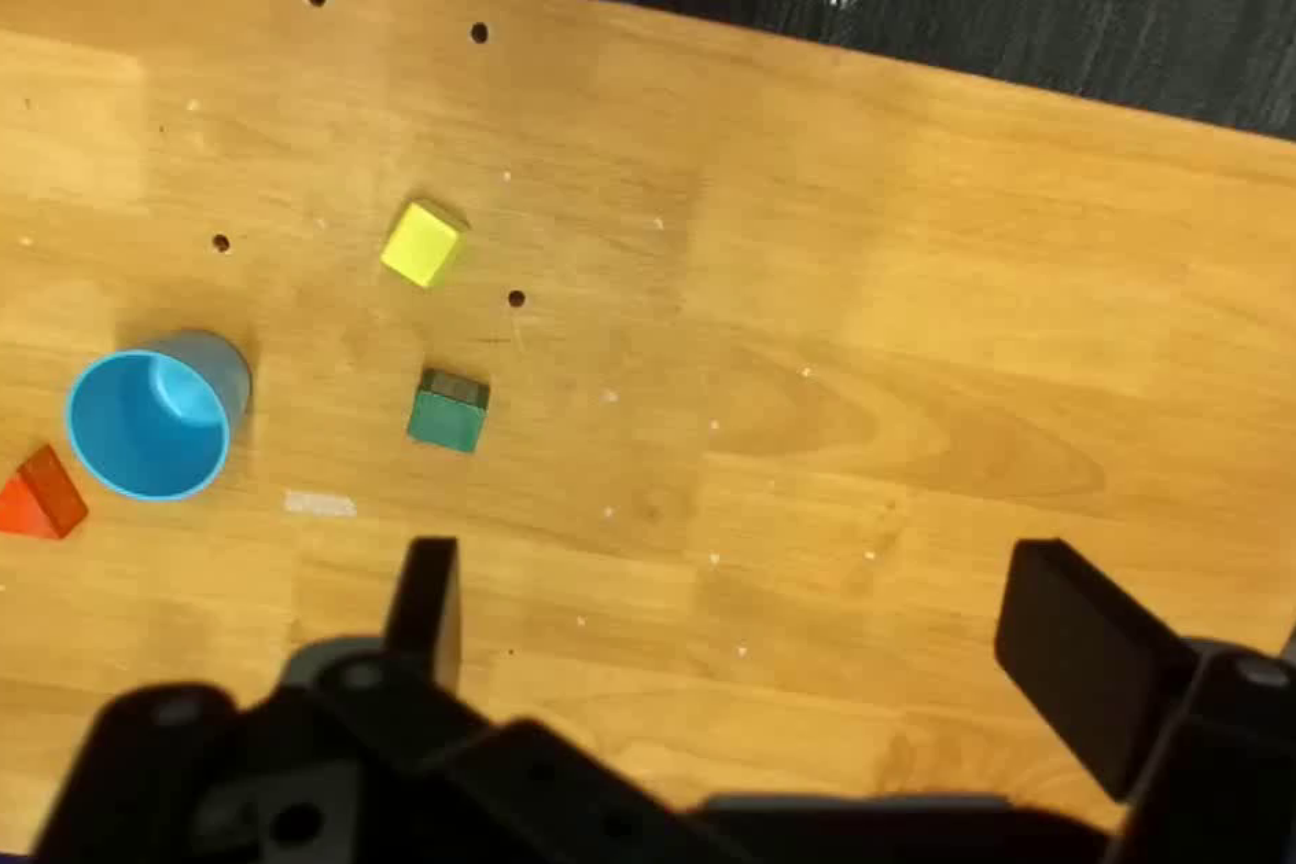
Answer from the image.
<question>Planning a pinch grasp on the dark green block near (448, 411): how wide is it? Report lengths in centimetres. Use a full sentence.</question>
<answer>The real-world width of the dark green block near (448, 411) is close to 3.7 centimeters.</answer>
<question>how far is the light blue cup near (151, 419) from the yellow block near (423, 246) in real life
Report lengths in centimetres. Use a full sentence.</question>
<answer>Measured in 3D, the distance from the yellow block near (423, 246) to the light blue cup is 17.2 centimeters.</answer>
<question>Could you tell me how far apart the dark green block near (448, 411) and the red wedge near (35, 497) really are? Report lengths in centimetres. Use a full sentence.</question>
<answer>The direct distance between the dark green block near (448, 411) and the red wedge works out to 23.8 centimeters.</answer>
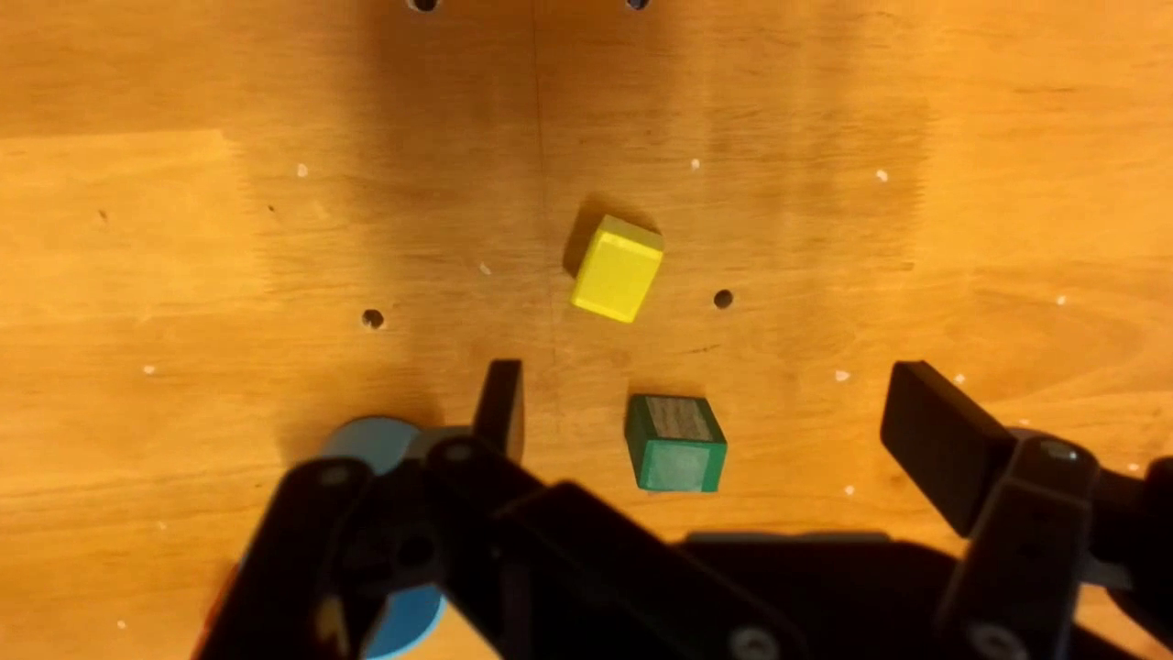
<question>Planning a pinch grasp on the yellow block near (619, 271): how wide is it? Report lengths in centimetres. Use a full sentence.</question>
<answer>The real-world width of the yellow block near (619, 271) is close to 2.9 centimeters.</answer>
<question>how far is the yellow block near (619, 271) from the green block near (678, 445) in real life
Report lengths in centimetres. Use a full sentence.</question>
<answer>Measured in 3D, the distance from the green block near (678, 445) to the yellow block near (619, 271) is 7.7 centimeters.</answer>
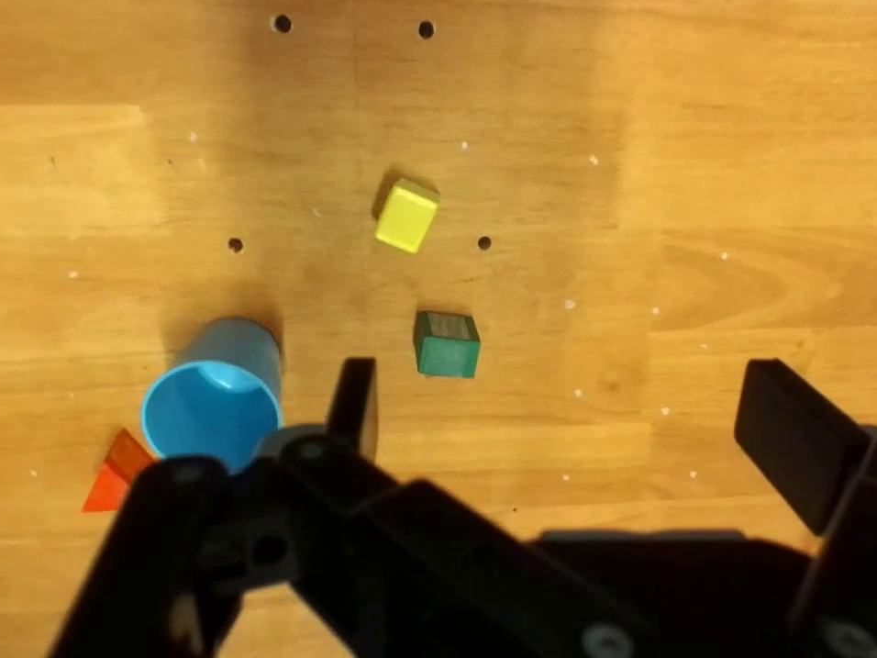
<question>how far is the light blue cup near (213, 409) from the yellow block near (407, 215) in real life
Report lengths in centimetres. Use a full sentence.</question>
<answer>Measured in 3D, the distance from the yellow block near (407, 215) to the light blue cup is 17.5 centimeters.</answer>
